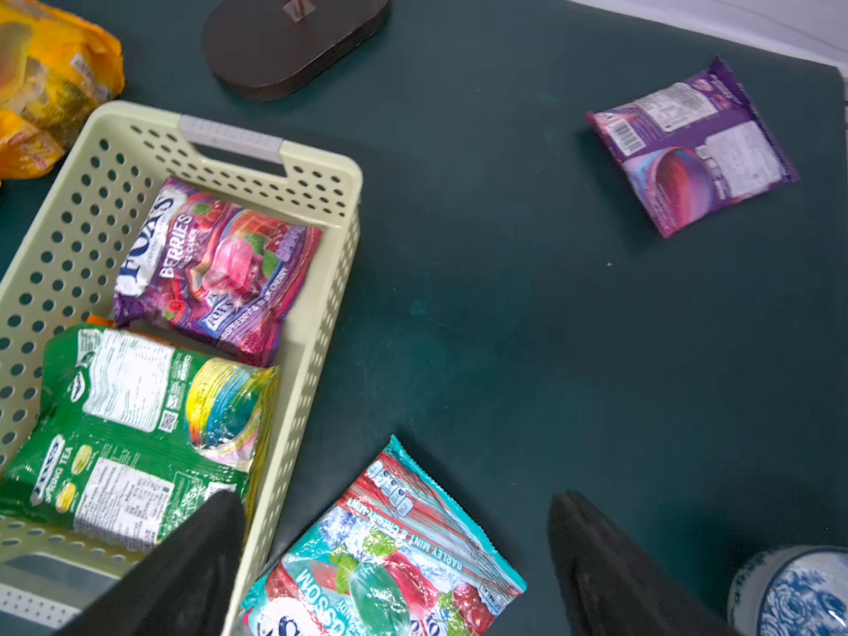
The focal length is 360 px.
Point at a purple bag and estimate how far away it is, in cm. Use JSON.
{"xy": [690, 149], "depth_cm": 34.3}
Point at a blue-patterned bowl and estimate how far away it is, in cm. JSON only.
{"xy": [811, 595], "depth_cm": 22.6}
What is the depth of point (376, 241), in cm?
33.9
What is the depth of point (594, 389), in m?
0.308
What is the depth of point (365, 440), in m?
0.295
